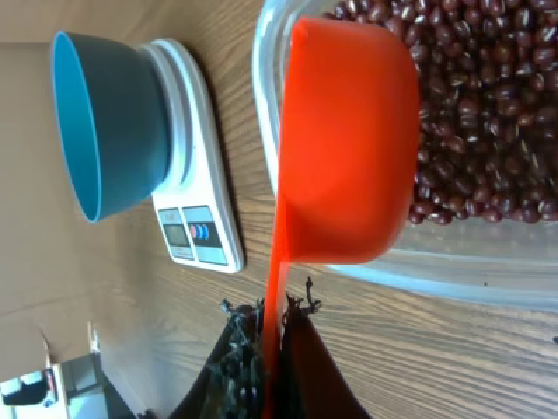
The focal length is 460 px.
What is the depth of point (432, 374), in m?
0.24
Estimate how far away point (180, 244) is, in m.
0.47
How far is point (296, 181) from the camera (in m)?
0.09
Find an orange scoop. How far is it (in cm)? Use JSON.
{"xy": [349, 94], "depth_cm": 8.9}
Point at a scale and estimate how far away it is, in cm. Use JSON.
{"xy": [191, 196], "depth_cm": 40.8}
